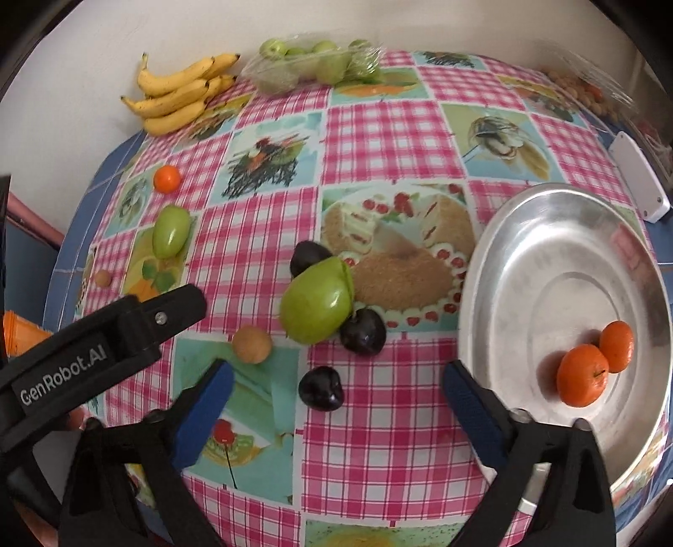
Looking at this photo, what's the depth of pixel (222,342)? 0.178 m
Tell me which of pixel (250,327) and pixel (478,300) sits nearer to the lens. Pixel (478,300)
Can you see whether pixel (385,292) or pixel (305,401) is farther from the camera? Pixel (385,292)
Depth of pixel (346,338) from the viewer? 0.142 m
